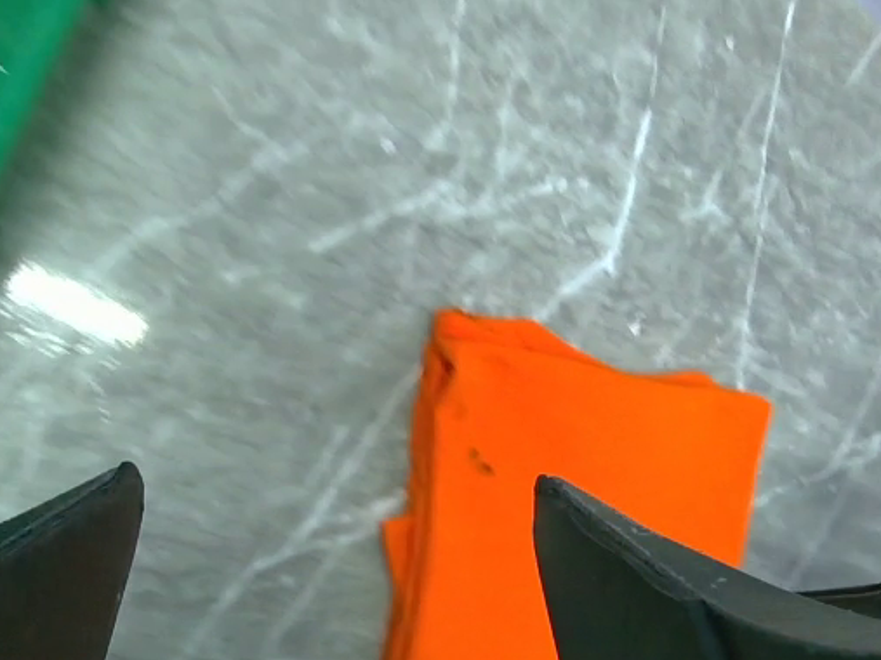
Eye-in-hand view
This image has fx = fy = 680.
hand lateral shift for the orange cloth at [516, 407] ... 8.2 centimeters right.
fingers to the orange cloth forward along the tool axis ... 13.7 centimeters.
